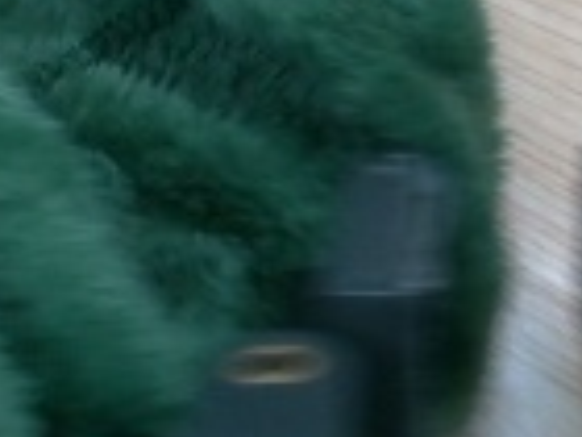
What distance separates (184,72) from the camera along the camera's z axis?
11.6cm

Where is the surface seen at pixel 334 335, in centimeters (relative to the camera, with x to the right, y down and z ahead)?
(0.4, 1.0, 7.5)

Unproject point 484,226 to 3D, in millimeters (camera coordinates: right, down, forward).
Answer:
(22, 1, 101)

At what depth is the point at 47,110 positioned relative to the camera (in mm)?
114

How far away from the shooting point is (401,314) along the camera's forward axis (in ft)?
0.25

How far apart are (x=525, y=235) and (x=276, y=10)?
47 mm

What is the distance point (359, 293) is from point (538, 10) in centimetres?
8.9

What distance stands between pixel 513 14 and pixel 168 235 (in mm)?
73

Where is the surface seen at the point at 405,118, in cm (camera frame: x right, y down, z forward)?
(1.3, -1.2, 10.3)

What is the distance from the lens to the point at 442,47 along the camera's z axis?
0.353 feet

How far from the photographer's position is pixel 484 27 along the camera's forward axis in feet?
0.38

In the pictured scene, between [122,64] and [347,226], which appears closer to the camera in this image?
[347,226]

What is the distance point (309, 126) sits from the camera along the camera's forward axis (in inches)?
4.23

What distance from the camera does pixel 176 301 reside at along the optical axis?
0.336 ft

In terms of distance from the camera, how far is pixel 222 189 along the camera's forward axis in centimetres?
10.8

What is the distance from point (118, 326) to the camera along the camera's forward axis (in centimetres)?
9.7

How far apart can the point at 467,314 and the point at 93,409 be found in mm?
40

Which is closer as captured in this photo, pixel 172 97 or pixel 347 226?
pixel 347 226

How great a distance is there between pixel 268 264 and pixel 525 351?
0.115ft

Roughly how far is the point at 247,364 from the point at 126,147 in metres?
0.05

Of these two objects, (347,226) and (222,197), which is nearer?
(347,226)
